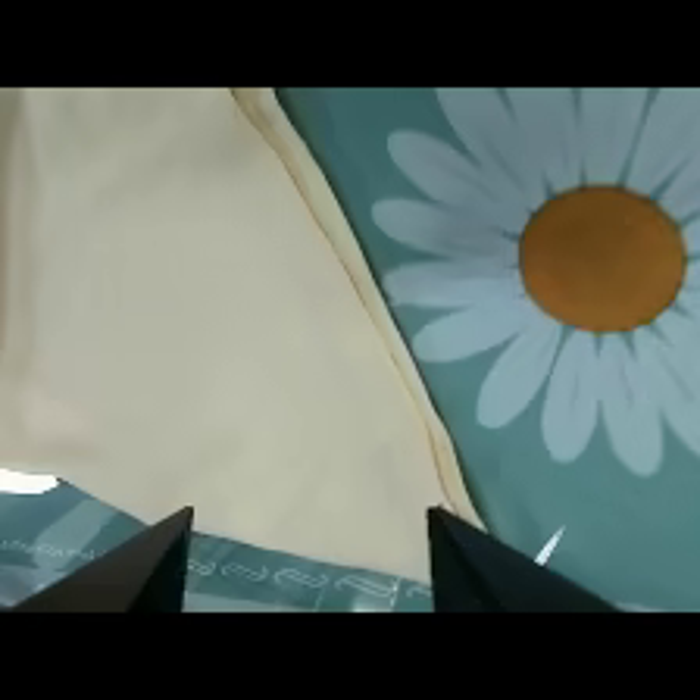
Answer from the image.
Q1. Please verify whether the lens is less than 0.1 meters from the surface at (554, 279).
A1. No.

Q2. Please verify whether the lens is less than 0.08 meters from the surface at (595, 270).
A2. No.

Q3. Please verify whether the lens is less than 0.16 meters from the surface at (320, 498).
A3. No.

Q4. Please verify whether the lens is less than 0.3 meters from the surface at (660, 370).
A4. Yes.

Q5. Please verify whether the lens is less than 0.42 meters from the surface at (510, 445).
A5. Yes.

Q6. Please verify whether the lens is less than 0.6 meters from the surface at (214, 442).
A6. Yes.

